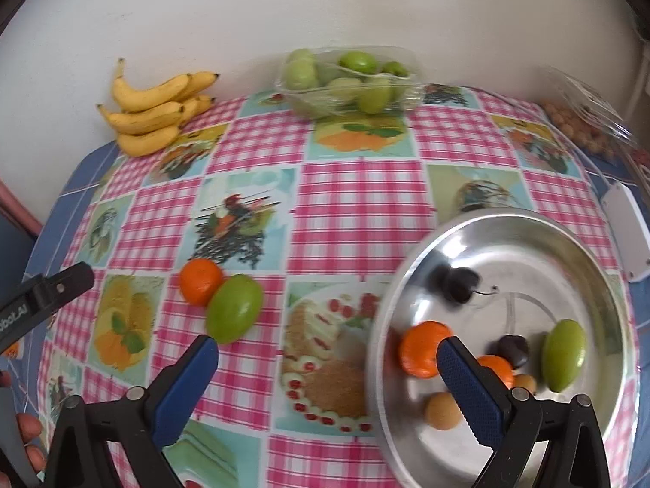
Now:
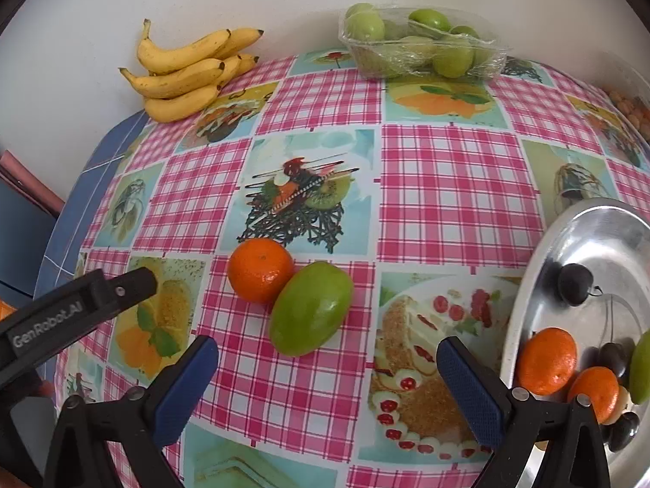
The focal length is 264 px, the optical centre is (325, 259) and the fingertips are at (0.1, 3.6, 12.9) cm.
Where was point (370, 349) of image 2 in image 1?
[280, 340]
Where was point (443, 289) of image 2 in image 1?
[337, 294]
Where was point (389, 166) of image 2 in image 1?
[303, 199]
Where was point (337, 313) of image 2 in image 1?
[250, 313]
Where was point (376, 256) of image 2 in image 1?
[286, 270]
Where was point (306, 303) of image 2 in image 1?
[228, 306]
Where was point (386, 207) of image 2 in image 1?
[297, 232]
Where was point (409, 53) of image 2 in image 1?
[332, 97]
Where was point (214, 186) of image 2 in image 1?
[172, 217]
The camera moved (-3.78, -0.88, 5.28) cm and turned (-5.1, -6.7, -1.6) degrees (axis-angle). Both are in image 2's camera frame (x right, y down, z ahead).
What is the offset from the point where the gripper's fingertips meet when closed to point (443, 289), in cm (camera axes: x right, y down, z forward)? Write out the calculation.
Match in image 1: (337, 294)
Lens distortion: too large to triangulate
Depth by eye ≈ 14.3 cm
Right of the camera ≈ 6.9 cm
Down from the camera ≈ 1.7 cm
Offset = (right, down, depth) − fingertips = (6.9, 1.7, 14.3) − (0.1, 3.6, 12.9) = (6.8, -1.9, 1.4) cm
Would the fingertips close on that exact spot? no
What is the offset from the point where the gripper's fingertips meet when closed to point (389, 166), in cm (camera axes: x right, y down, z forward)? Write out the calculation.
Match in image 1: (303, 199)
Lens distortion: too large to triangulate
Depth by eye ≈ 18.4 cm
Right of the camera ≈ 4.8 cm
Down from the camera ≈ -6.9 cm
Offset = (right, down, depth) − fingertips = (4.8, -6.9, 18.4) − (0.1, 3.6, 12.9) = (4.7, -10.5, 5.5) cm
Would the fingertips close on that exact spot? no
